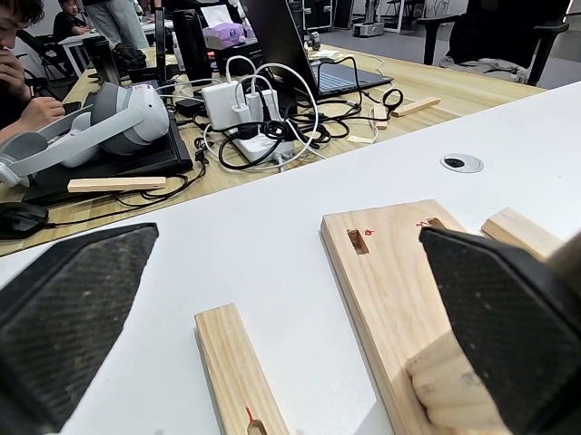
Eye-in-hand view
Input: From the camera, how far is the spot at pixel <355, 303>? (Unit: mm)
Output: 237 millimeters
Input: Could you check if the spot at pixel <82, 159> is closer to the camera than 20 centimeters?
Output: no
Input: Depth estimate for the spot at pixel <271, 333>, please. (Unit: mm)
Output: 242 millimeters
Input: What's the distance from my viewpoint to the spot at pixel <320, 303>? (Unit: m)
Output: 0.261 meters
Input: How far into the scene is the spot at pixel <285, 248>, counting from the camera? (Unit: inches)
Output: 12.6 inches
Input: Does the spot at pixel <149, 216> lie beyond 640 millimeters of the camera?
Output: no
